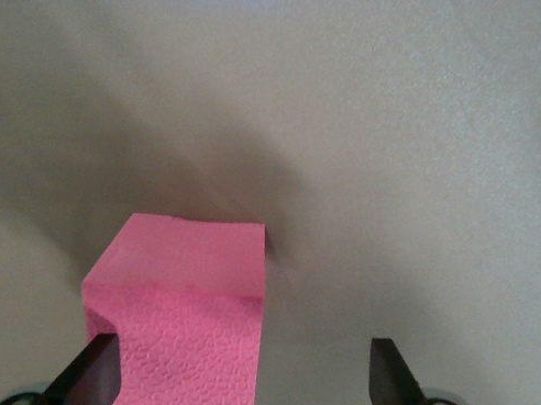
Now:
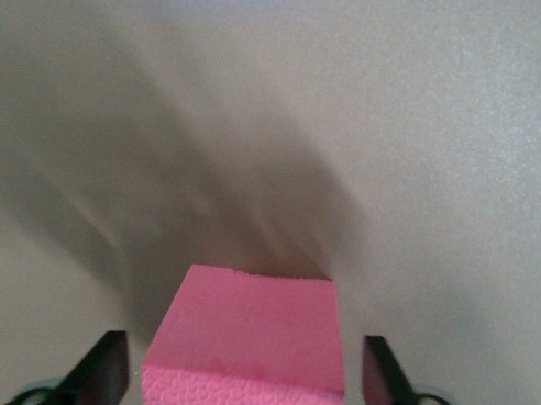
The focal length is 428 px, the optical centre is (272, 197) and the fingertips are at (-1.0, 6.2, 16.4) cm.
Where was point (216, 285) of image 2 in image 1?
[154, 228]
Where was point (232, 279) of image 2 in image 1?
[170, 223]
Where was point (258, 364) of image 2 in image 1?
[188, 282]
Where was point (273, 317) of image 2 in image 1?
[205, 250]
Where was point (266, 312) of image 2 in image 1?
[200, 246]
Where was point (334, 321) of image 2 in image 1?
[260, 251]
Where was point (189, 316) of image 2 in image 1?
[128, 250]
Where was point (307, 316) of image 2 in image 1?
[236, 249]
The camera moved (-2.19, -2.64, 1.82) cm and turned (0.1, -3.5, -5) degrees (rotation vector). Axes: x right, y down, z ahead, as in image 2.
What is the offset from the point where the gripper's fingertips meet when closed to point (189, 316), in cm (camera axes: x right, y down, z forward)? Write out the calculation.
Match in image 1: (128, 250)
Lens distortion: small
Corrected for the turn = (128, 250) rotated by (-0.1, 3.5, 5) degrees = (153, 238)
Disparity in y = 238 − 316 = -78 px
Pixels from centre = 238 − 197 = 41 px
Depth = (focal length × move down − pixels from centre × move ahead) ÷ disparity = (428 × (-2.64) − 41 × 1.82) ÷ (-78) = (-1129.92 − 74.62) ÷ (-78) = -1204.54 ÷ (-78) = 15.4 cm
Right of the camera = (x − centre x) × depth ÷ focal length = (189 − 272) × 15.4 ÷ 428 = -3.0 cm
Down from the camera = (y − centre y) × depth ÷ focal length = (316 − 197) × 15.4 ÷ 428 = 4.3 cm
From the fingertips = (right, down, depth) − fingertips = (-3.0, 4.3, 15.4) − (-1.0, 6.2, 16.4) = (-2.0, -1.9, -1.0) cm
Is that point where the fingertips would close? no
